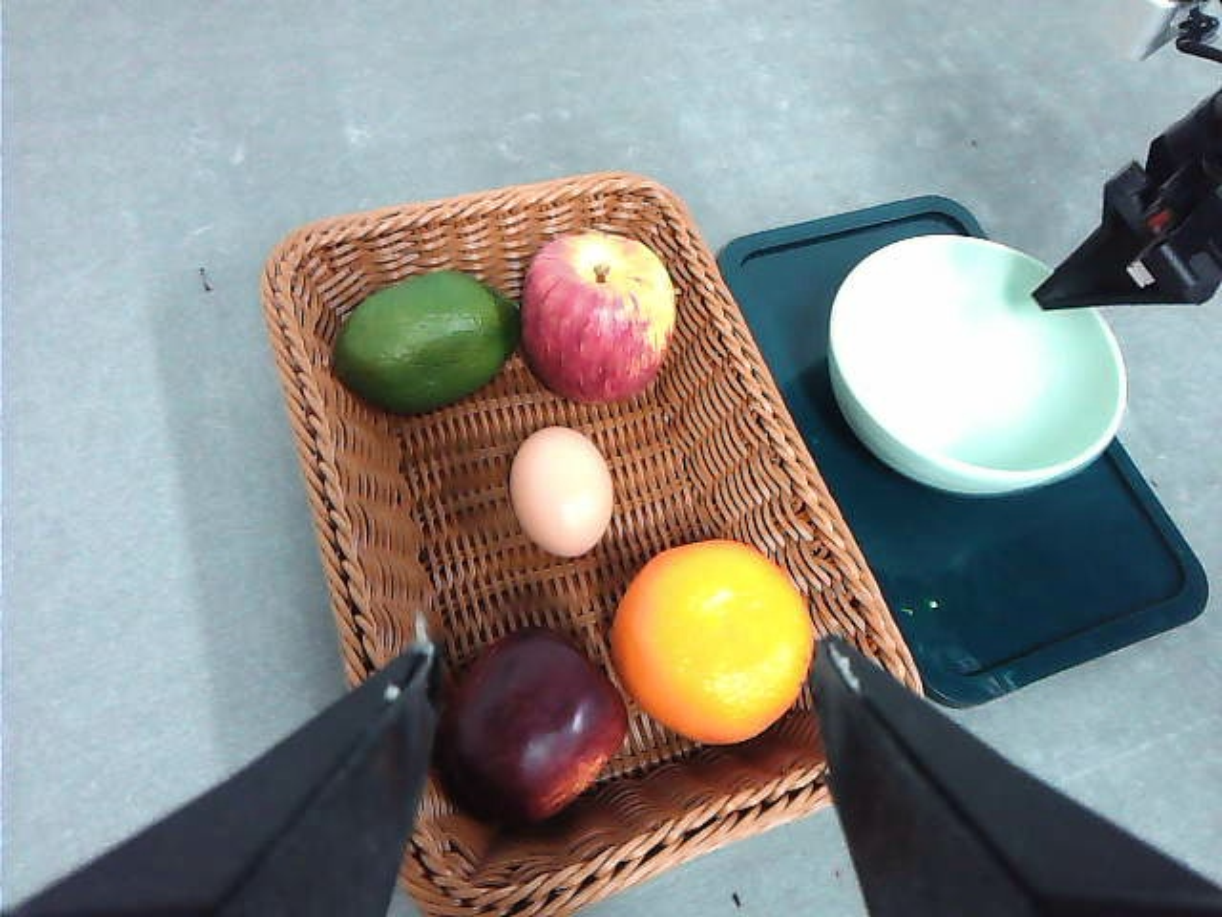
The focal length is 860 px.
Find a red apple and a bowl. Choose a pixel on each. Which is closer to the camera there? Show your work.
Red apple: at (600, 295), depth: about 36.9 cm
Bowl: at (982, 392), depth: about 45.6 cm
Compare the depths: 36.9 < 45.6
Closer: red apple
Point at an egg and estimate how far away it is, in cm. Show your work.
Position in the image: (562, 497)
Edges: (561, 428), (561, 554)
Apparent size = 554 - 428 = 126 px
Actual size: about 5.6 cm
Distance = focal length * actual size / apparent size = 860 * 5.6 / 126 = 38.2 cm
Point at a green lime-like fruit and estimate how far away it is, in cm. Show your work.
Position in the image: (430, 335)
Edges: (340, 377), (515, 305)
Apparent size = sqrt((515 - 340)^2 + (377 - 305)^2) = 189 px
Actual size: about 8.4 cm
Distance = focal length * actual size / apparent size = 860 * 8.4 / 189 = 38.2 cm
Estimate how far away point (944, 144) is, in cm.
55.5
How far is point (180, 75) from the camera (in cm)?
51.1
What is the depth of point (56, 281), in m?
0.438
